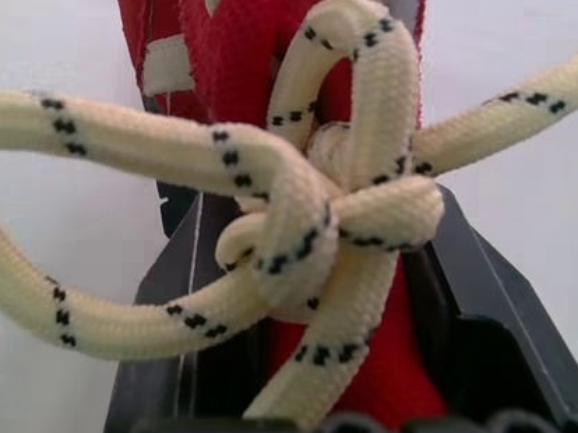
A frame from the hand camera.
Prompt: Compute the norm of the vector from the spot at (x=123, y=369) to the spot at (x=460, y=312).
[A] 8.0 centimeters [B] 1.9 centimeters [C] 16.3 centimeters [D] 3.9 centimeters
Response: [D] 3.9 centimeters

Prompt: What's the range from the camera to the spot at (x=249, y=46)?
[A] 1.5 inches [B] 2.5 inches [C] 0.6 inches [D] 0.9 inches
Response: [B] 2.5 inches

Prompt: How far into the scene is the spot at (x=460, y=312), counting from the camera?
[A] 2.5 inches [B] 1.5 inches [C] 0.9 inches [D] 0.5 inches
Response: [A] 2.5 inches

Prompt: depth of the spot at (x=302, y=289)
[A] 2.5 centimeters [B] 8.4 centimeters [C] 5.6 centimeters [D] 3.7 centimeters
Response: [C] 5.6 centimeters

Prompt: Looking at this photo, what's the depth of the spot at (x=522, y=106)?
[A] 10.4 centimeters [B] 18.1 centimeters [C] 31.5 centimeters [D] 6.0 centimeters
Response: [D] 6.0 centimeters

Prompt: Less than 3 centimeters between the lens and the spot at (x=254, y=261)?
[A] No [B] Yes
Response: [A] No

